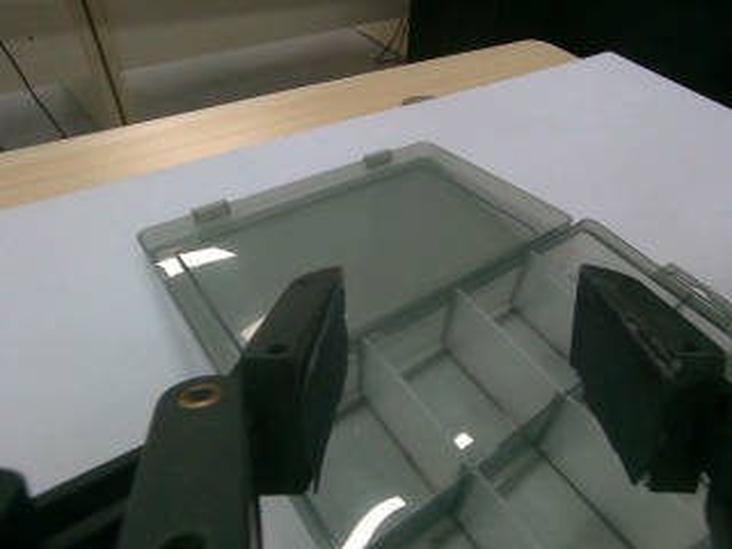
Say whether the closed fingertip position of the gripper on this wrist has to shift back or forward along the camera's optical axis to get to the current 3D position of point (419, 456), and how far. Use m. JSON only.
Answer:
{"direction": "forward", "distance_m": 0.084}

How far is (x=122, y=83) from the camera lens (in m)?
1.363

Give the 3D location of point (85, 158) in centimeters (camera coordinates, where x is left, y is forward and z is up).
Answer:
(20.0, 37.5, 8.3)

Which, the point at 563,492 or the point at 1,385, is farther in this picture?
the point at 1,385

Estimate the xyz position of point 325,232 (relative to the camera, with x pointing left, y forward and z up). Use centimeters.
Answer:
(2.3, 29.8, 2.5)

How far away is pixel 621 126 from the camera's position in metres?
0.418

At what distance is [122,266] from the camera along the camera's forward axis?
0.273m

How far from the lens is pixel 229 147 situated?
397mm

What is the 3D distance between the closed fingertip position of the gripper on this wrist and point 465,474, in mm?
77

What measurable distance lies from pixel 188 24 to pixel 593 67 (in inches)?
47.52

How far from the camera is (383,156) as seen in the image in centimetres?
34.3

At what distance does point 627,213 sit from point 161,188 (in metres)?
0.309

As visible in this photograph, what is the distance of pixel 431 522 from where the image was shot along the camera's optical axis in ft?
0.583

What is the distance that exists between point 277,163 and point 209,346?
0.156 m

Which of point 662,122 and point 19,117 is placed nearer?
point 662,122

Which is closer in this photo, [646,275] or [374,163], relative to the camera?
[646,275]

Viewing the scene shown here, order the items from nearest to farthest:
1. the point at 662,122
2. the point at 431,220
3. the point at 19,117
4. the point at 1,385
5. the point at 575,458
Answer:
the point at 575,458 → the point at 1,385 → the point at 431,220 → the point at 662,122 → the point at 19,117

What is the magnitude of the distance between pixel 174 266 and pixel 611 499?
9.21 inches

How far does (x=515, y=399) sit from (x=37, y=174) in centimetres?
34.5

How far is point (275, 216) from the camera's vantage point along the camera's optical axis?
0.305 metres

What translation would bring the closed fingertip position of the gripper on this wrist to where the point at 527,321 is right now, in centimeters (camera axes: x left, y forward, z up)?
(-6.5, 14.4, -1.7)

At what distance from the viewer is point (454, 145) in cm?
37.8

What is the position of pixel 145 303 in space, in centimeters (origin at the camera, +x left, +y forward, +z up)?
(10.9, 25.7, -1.4)

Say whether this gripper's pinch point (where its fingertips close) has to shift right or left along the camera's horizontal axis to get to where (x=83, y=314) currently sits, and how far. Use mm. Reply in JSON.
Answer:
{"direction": "left", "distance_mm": 155}

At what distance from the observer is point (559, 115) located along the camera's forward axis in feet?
1.386

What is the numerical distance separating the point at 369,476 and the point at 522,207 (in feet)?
0.672

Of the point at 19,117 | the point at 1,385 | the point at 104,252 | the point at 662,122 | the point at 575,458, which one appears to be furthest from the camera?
the point at 19,117
